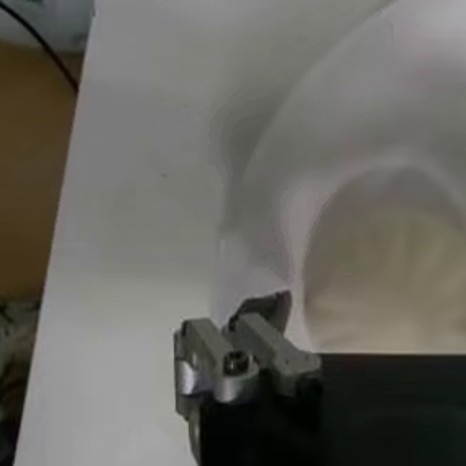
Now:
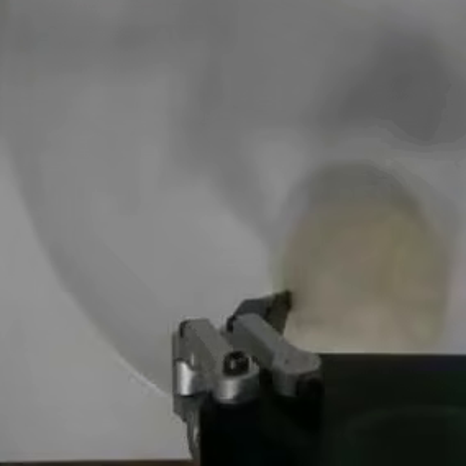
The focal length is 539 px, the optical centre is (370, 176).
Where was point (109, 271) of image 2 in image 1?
hidden
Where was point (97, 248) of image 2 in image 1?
hidden
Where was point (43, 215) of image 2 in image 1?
hidden
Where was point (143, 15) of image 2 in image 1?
[344, 205]
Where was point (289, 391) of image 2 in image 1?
on the gripper
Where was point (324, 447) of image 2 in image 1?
on the gripper
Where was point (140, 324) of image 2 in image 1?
out of view
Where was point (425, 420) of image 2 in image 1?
on the gripper
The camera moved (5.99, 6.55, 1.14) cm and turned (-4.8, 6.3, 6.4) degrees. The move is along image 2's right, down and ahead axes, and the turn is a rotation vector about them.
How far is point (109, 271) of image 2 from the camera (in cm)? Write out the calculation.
Match in image 1: hidden, so can't triangulate
Depth by eye: about 24.4 cm
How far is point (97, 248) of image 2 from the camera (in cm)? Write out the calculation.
Match in image 1: hidden, so can't triangulate
Depth by eye: about 24.2 cm
